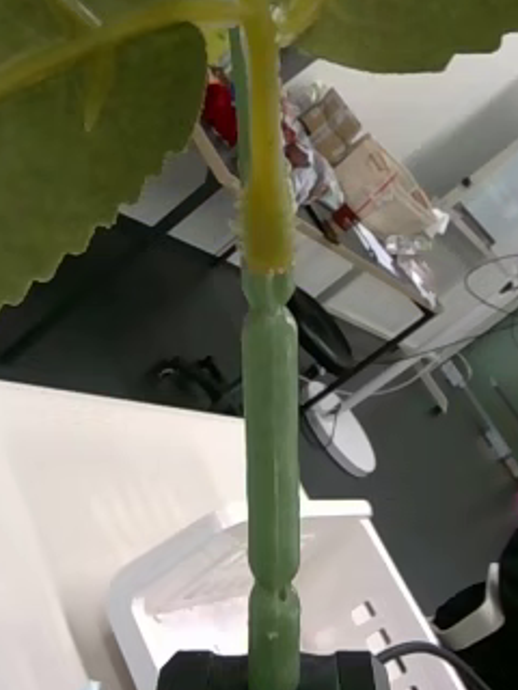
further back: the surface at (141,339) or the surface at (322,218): the surface at (141,339)
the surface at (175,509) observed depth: 0.76 m
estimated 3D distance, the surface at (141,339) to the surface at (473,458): 3.36 m
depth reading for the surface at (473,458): 5.50 m
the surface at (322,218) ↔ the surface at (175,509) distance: 1.63 m
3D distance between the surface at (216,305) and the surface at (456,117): 1.35 m
